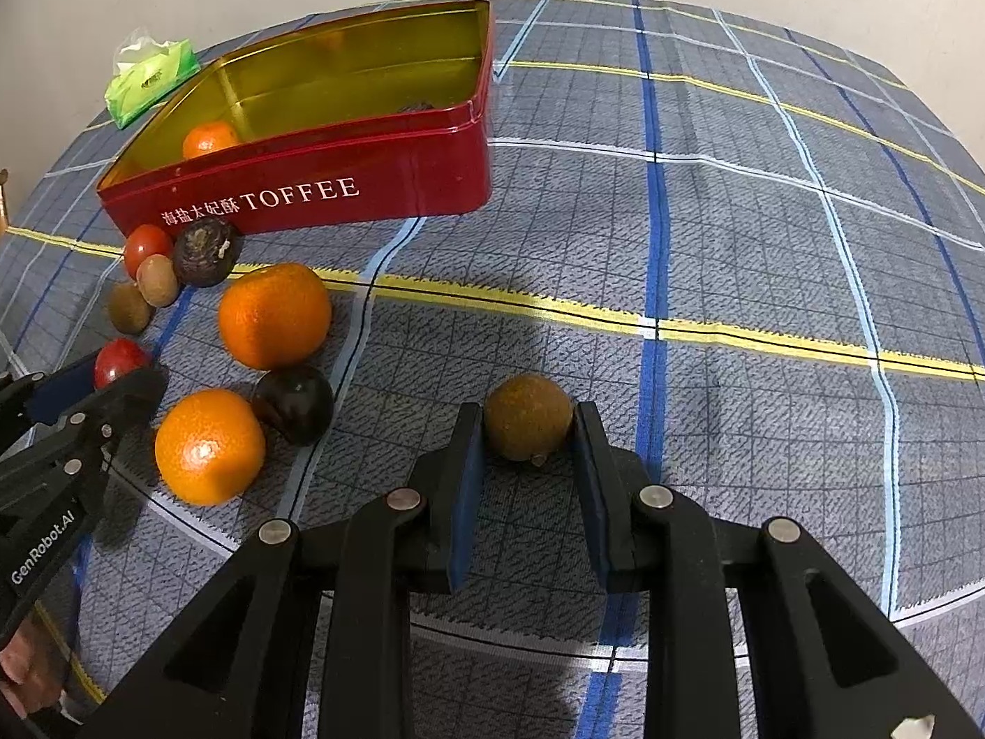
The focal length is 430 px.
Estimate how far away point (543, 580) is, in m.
0.103
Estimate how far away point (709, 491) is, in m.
0.115
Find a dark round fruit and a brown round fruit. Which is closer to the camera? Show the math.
Dark round fruit: at (205, 253), depth ≈ 15.2 cm
Brown round fruit: at (527, 414), depth ≈ 11.1 cm
Comparison: 11.1 < 15.2
Closer: brown round fruit
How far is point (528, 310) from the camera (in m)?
0.154
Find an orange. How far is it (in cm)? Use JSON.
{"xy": [209, 445], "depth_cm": 9.5}
